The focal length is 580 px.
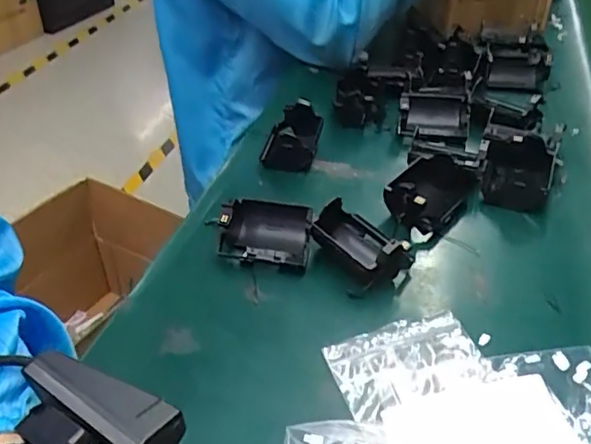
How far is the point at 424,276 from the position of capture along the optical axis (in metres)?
0.449

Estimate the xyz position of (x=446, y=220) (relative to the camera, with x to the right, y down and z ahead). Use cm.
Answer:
(13.0, -0.2, 49.8)

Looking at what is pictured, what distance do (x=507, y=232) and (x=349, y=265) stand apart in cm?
15.5

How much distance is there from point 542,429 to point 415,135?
339 millimetres

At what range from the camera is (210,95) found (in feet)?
2.972

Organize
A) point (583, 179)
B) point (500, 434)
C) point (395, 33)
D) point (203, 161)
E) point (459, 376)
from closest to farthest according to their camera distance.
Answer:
point (500, 434) → point (459, 376) → point (583, 179) → point (395, 33) → point (203, 161)

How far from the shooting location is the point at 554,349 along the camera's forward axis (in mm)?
386

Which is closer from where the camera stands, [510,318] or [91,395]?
[91,395]

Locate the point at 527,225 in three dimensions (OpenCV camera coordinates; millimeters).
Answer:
(201, 3, 500)

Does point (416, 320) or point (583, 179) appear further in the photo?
point (583, 179)

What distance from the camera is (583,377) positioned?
14.54 inches

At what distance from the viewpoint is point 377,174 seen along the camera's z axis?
0.564 meters

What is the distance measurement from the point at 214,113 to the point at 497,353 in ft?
2.113

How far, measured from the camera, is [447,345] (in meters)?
0.390

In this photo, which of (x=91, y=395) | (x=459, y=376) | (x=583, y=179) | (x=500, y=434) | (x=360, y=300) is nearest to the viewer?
(x=91, y=395)

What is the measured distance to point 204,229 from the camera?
19.69 inches

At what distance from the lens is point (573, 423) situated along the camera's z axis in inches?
13.50

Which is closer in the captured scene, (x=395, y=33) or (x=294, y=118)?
(x=294, y=118)

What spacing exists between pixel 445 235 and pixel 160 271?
237 mm

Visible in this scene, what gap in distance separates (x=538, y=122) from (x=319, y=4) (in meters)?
0.289

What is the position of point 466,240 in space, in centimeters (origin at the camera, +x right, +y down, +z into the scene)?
(14.4, 1.5, 48.8)

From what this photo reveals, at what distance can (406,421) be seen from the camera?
34.8 cm

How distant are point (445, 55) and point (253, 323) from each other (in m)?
0.472
